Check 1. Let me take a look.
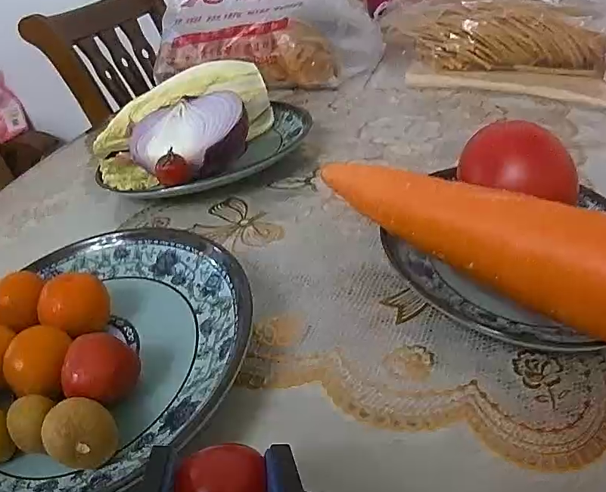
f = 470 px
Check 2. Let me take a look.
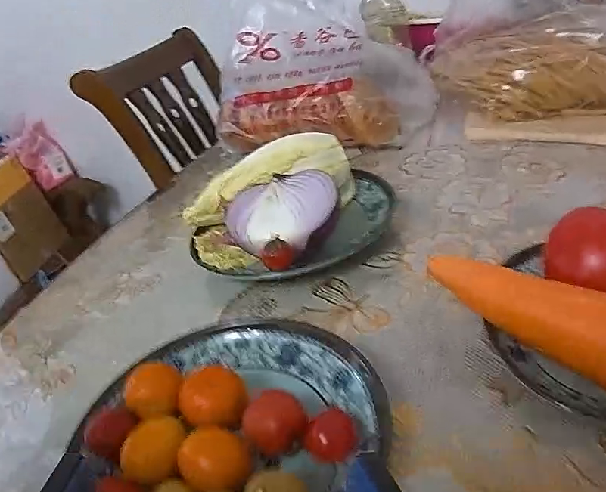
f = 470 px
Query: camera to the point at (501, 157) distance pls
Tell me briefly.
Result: Approximately 44.0 cm.
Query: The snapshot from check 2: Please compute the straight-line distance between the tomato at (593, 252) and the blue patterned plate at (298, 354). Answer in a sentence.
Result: That's roughly 17.5 cm.
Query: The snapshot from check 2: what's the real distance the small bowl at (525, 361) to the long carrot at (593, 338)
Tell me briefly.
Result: Roughly 4.9 cm in a straight line.
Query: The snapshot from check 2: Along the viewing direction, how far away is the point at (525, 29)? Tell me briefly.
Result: Roughly 51.5 cm from the viewpoint.
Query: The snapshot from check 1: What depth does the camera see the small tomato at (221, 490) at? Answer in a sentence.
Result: I'd say 9.5 cm.
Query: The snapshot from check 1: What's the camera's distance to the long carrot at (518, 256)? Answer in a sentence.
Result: It's 15.3 cm away.
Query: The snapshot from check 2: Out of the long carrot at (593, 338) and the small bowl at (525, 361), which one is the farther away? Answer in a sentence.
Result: The more distant is the small bowl.
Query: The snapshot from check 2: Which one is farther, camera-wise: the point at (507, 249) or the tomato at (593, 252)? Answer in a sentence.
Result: The point at (507, 249) is further away.
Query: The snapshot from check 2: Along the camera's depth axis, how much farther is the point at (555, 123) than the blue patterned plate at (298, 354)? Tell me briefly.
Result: Estimated 21.5 cm.
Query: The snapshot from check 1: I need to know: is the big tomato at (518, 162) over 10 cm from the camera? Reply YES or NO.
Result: YES.
